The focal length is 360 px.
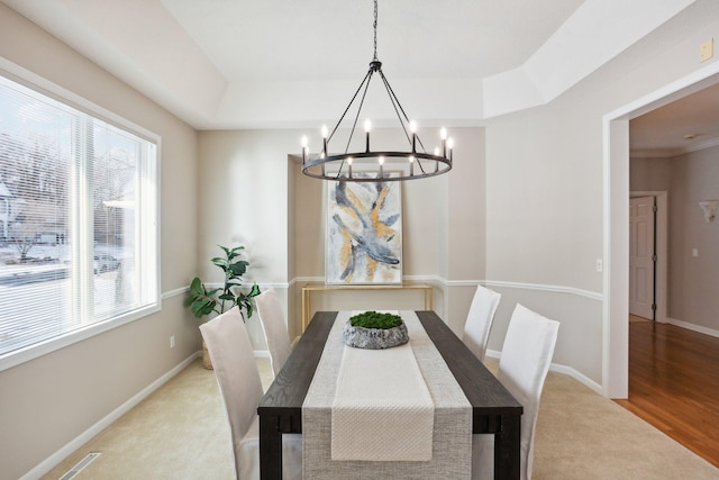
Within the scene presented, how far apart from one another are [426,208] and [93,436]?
367cm

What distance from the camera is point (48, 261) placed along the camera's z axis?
7.09 feet

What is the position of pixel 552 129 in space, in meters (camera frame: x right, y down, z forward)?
(1.86, -1.06, 3.51)

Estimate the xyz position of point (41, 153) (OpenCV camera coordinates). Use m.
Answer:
(-1.85, -0.50, 2.10)

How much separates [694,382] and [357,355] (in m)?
3.34

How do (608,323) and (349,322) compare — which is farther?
(608,323)

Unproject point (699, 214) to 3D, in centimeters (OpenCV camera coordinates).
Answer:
(466, -35, 498)

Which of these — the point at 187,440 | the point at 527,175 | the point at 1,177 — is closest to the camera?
the point at 1,177

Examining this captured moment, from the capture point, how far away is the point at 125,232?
2881mm

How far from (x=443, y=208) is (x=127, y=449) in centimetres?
343

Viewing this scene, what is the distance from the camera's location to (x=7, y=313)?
188 cm

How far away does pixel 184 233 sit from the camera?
3.69m

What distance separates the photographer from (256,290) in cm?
365

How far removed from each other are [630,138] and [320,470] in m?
5.46

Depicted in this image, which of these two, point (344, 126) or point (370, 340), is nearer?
point (370, 340)

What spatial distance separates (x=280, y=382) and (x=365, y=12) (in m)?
2.39

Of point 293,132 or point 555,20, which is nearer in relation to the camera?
point 555,20

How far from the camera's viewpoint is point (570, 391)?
3043 mm

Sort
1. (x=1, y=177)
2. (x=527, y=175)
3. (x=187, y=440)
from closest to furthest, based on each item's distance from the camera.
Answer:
(x=1, y=177) < (x=187, y=440) < (x=527, y=175)

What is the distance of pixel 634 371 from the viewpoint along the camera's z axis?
3.49 m

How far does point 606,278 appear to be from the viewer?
2.96 meters

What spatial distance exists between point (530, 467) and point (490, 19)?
9.02 feet

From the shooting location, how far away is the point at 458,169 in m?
3.90
